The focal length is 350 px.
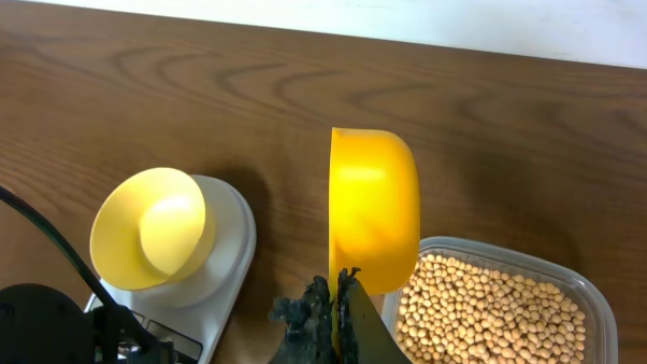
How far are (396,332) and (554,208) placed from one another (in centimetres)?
21.7

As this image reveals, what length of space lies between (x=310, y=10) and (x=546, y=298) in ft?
1.421

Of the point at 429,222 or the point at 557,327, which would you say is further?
the point at 429,222

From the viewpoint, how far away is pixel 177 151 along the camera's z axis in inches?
18.13

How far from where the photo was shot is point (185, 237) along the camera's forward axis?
0.358 meters

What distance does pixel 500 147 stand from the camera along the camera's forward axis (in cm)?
39.6

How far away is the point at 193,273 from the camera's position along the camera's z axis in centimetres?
33.8

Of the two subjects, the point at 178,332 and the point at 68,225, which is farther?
the point at 68,225

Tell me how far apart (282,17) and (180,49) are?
17.0 centimetres

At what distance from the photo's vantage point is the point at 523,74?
0.431m

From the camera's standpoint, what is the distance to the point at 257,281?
14.66 inches

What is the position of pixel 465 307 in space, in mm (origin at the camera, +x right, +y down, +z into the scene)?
(118, 104, 286)

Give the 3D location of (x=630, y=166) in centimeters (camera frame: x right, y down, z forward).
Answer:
(32.5, -1.6, 36.6)

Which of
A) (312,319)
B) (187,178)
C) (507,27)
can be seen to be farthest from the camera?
(507,27)

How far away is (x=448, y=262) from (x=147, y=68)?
50.8cm

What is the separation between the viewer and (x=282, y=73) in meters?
0.487

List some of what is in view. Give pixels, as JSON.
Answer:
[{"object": "yellow scoop", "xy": [372, 209]}]

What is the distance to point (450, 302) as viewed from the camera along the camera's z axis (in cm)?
29.0
